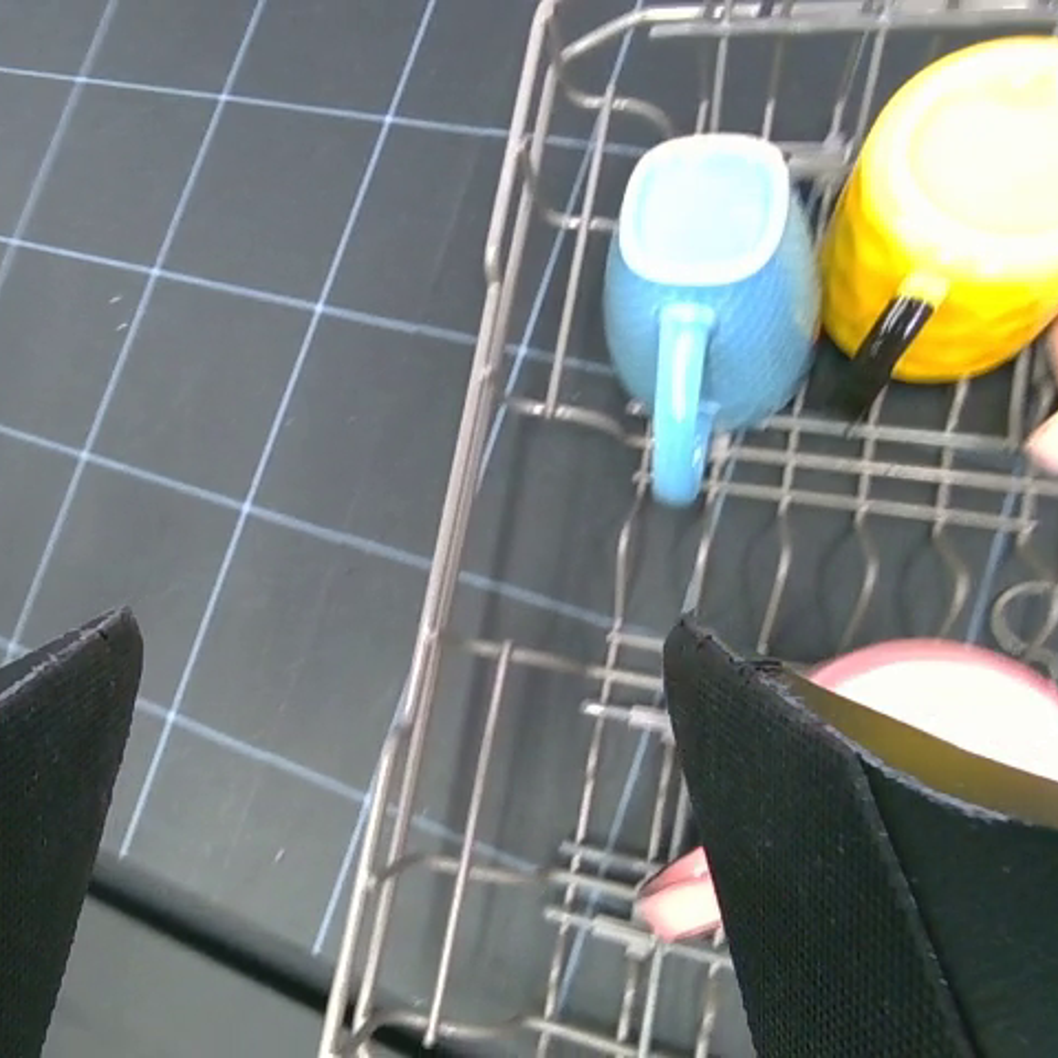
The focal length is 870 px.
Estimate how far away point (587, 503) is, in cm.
37.8
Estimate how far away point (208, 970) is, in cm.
38.7
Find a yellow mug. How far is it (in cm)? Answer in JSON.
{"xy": [973, 221], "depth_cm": 25.9}
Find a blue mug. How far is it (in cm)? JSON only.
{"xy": [713, 270], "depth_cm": 26.2}
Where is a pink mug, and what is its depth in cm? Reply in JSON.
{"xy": [968, 695], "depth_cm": 21.5}
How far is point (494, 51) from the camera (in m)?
0.43
